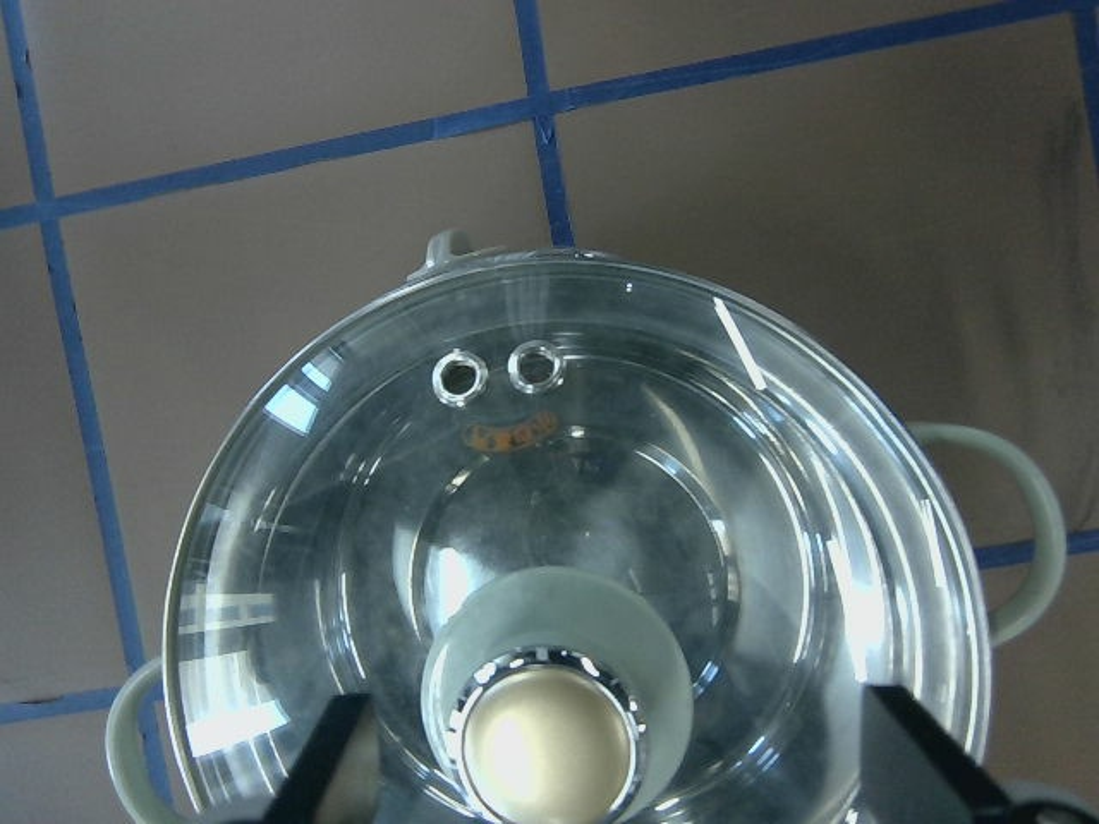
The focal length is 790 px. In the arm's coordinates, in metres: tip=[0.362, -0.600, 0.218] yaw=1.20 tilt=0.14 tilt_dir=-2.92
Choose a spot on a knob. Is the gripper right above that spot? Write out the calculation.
Knob: pixel (550, 740)
Where the gripper would land: (614, 682)
Gap right in the picture ≈ -0.014 m
Gap up in the picture ≈ -0.011 m
Picture right, in the arm's axes = (cos(yaw), sin(yaw)) = (cos(1.20), sin(1.20)) = (0.362, 0.932)
Picture up, in the arm's axes = (-sin(yaw), cos(yaw)) = (-0.932, 0.362)
Move = gap right · picture right + gap up · picture up = -0.014 · (0.362, 0.932) + (-0.011) · (-0.932, 0.362) = (0.005, -0.017) m
Goal = tip + move = (0.362, -0.600) + (0.005, -0.017) = (0.367, -0.617) m
Distance to move = √(0.005² + (-0.017)²) = 0.018 m
Lined up (within 0.02 m)? 0.018 < 0.02, so yes
